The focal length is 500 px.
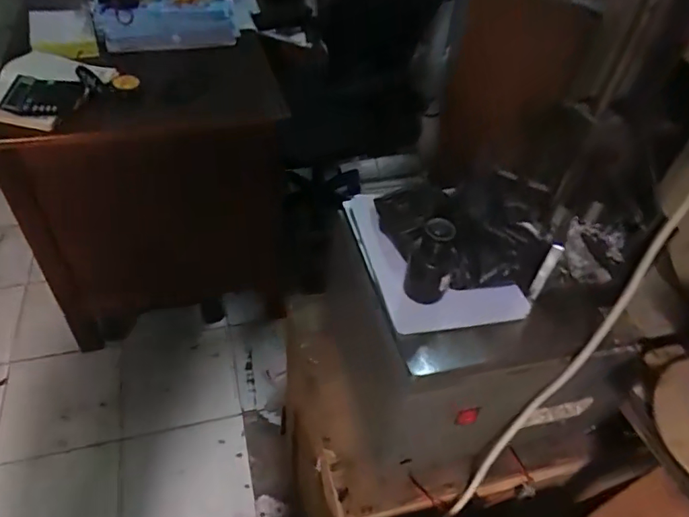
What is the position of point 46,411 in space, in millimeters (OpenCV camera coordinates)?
(-769, 395, 1300)

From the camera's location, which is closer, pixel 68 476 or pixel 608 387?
pixel 608 387

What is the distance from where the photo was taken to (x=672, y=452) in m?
0.434

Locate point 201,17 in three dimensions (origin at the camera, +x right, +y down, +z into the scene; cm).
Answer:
(-33.5, -56.5, 118.1)

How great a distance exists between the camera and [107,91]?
3.509 ft

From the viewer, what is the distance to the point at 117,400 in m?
1.319

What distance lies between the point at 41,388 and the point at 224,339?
488 millimetres

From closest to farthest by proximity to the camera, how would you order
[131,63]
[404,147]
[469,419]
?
[469,419], [131,63], [404,147]

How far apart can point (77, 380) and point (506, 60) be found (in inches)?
59.94

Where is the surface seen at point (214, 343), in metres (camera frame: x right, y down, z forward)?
(-0.378, 0.247, 1.466)

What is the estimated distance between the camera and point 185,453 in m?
1.251

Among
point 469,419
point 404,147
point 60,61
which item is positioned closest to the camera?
point 469,419

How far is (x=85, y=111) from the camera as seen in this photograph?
1.043 m

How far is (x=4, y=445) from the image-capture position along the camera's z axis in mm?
1235

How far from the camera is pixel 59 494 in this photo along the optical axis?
45.79 inches

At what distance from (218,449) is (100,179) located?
70.7 centimetres

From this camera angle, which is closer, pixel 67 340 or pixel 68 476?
pixel 68 476

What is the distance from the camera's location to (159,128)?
3.715ft

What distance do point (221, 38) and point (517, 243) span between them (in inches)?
39.86

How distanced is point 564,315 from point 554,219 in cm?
11.1

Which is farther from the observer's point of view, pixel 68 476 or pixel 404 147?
pixel 404 147

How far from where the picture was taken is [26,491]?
3.829 feet

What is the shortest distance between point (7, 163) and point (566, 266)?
3.488ft
